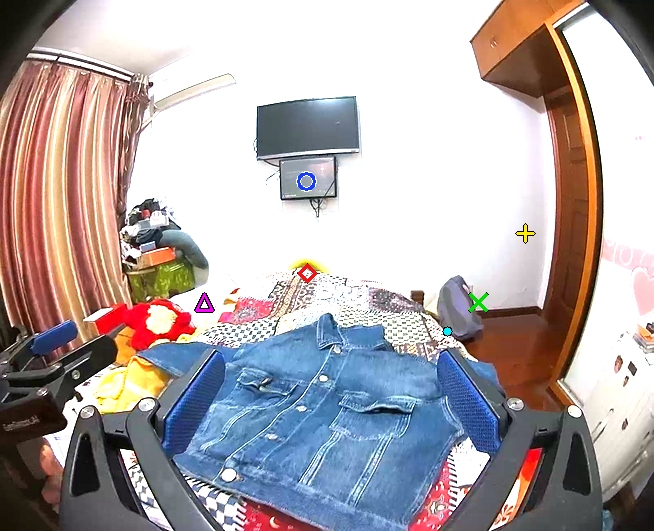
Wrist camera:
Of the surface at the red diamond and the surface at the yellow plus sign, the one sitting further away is the surface at the yellow plus sign.
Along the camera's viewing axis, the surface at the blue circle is one hundred sixty-three centimetres out.
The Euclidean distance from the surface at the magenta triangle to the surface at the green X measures one hundred ninety-nine centimetres.
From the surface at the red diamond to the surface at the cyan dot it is one hundred seven centimetres.
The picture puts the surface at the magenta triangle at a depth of one hundred ten centimetres.
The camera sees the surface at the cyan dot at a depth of one hundred fifty-six centimetres.
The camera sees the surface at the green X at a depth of one hundred eighty-four centimetres.
